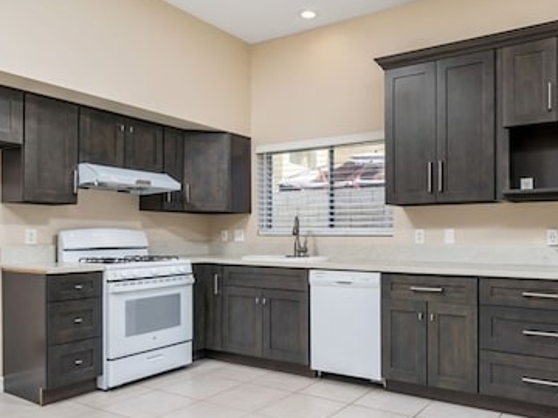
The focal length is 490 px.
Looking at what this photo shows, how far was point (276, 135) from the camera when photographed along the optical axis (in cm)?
504

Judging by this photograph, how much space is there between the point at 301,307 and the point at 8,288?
2.13m

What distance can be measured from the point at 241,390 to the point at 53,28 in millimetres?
2866

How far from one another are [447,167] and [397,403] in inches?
67.7

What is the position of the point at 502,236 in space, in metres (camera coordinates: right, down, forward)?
(1.71, 0.21, 3.55)

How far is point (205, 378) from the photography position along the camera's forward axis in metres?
3.96

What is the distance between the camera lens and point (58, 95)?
3.84m

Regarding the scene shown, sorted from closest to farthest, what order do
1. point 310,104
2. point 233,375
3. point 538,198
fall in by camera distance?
1. point 538,198
2. point 233,375
3. point 310,104

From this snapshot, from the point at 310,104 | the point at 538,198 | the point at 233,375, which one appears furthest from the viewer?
the point at 310,104

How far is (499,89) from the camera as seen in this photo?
326cm

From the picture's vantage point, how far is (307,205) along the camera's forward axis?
15.8 ft

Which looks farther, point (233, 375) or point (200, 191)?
point (200, 191)

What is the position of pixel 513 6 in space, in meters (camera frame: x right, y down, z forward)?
(1.80, -1.55, 3.62)

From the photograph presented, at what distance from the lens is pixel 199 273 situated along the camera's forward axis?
4.57 metres

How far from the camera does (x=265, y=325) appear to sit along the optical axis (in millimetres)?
4121

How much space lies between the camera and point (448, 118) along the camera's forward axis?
3508mm

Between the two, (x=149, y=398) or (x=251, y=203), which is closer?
(x=149, y=398)

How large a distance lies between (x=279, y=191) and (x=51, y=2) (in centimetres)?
243

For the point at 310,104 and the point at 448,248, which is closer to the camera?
the point at 448,248

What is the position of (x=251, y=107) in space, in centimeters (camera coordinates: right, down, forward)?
(-26, -105, 525)

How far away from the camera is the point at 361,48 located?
4.44 meters

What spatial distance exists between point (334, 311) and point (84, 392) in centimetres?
189

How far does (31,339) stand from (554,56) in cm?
398
